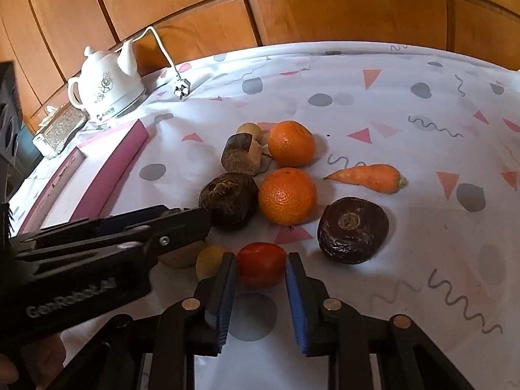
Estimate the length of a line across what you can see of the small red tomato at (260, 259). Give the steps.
Actual span ≈ 2.4 cm
Opposite edges: (256, 286), (263, 242)
Span in the image = √((263 − 256)² + (286 − 242)²) = 45 px
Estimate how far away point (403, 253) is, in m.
0.122
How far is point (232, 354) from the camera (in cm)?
10.5
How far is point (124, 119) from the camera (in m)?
0.377
